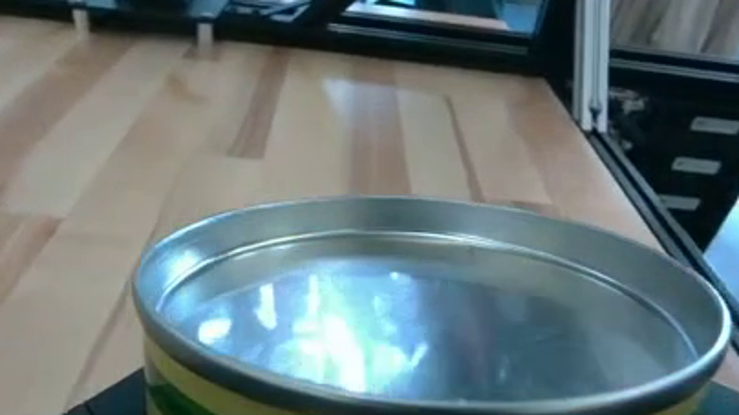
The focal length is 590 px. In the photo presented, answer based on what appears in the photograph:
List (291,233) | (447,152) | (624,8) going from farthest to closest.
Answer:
(624,8) > (447,152) > (291,233)

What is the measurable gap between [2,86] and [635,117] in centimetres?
53.6

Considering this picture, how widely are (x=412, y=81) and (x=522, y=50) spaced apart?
0.123 meters

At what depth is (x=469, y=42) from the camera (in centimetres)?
56.0

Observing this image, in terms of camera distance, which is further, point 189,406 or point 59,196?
point 59,196

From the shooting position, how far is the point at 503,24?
0.653 meters

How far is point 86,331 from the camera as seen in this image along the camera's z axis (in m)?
0.224

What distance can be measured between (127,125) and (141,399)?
334mm

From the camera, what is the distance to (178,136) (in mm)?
369

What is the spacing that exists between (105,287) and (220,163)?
0.122 meters

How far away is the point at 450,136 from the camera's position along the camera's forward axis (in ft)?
1.391

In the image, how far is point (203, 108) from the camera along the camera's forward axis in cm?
40.7

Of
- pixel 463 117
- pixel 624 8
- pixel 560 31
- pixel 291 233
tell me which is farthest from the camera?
pixel 624 8

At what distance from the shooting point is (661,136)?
23.21 inches

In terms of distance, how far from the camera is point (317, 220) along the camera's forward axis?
11.3 centimetres

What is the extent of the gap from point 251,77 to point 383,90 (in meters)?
0.104

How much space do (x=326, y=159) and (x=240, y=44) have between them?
0.213 metres

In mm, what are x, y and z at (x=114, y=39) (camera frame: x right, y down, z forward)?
(-215, -141, 497)

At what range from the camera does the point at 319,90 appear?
463 mm

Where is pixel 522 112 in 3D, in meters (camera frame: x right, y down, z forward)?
(0.120, -0.074, 0.483)

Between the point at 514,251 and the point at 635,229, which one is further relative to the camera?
the point at 635,229

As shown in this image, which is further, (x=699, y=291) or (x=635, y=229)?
(x=635, y=229)

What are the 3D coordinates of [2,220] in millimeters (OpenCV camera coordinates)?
(-176, 6, 274)
